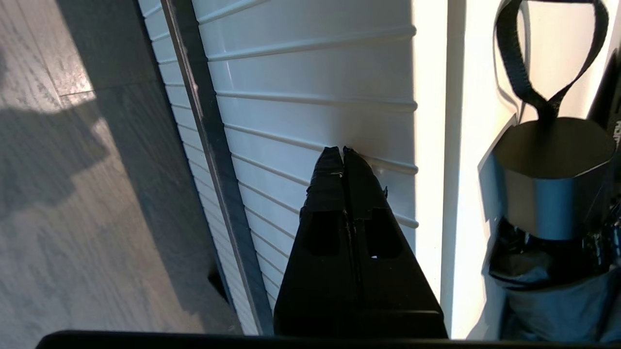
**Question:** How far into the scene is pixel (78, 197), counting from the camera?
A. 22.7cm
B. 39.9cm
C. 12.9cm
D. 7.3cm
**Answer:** B

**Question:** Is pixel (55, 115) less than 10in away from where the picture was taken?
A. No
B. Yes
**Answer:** A

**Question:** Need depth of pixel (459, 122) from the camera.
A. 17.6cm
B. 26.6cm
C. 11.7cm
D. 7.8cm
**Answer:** C

